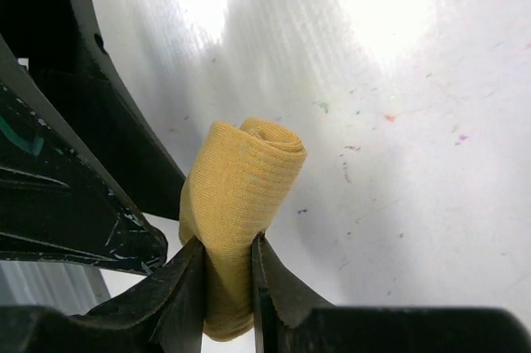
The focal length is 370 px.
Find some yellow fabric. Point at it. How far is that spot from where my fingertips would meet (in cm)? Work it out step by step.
Where the fingertips would meet: at (229, 241), depth ≈ 14.9 cm
Yellow fabric: at (246, 167), depth ≈ 11.6 cm
Ahead = object depth − fingertip depth = 11.6 − 14.9 = -3.3 cm
Right of the fingertips ≈ 0.7 cm
Down from the fingertips ≈ -2.7 cm
Straight-line distance = √(ahead² + right² + down²) = √((-3.3)² + 0.7² + (-2.7)²) = 4.3 cm
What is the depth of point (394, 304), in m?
0.238
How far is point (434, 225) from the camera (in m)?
0.221
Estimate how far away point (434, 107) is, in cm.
20.8
